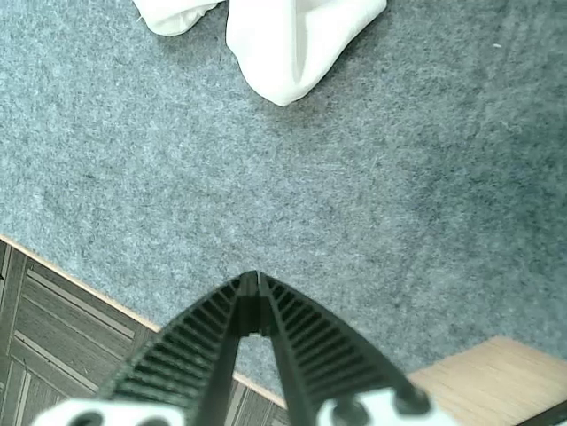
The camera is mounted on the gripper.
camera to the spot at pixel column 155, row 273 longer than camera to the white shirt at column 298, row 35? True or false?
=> true
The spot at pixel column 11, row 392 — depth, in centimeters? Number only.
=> 142.4
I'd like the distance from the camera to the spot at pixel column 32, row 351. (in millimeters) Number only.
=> 1355
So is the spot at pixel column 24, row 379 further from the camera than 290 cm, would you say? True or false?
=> false
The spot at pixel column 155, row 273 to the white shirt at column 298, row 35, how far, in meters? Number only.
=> 0.176
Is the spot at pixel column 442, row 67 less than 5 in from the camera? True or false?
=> false
